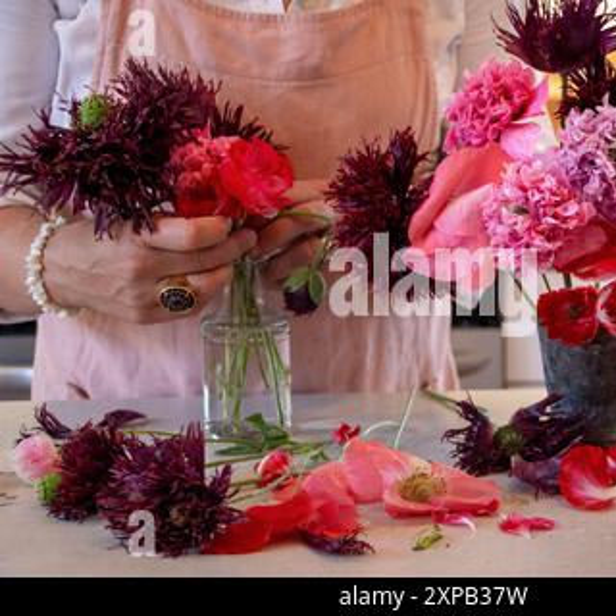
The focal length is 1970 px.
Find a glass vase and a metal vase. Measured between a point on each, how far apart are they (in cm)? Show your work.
Glass vase: pixel (245, 360), depth ≈ 153.0 cm
Metal vase: pixel (595, 384), depth ≈ 144.4 cm
Difference in the image plane ≈ 26.6 cm
Depth difference = 153.0 - 144.4 = 8.6 cm
Distance = sqrt(difference in the image plane^2 + depth difference^2) = sqrt(26.6^2 + 8.6^2) = 28.0 cm
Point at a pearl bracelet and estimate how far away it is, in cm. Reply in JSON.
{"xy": [39, 268], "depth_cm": 156.4}
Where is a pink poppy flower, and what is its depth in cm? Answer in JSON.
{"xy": [414, 484], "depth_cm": 136.3}
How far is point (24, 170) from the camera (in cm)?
139.2
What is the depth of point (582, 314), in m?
1.404
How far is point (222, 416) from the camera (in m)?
1.531
